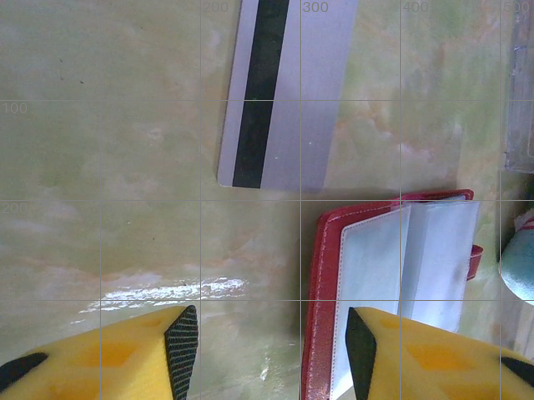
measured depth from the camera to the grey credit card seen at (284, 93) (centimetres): 12.7
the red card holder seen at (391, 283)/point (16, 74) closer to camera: point (16, 74)
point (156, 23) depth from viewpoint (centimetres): 9.5
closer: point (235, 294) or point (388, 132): point (235, 294)
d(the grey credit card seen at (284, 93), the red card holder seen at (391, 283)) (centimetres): 11.8
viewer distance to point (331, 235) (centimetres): 13.7
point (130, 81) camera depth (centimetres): 9.4
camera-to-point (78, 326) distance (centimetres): 10.0
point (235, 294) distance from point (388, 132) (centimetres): 11.2
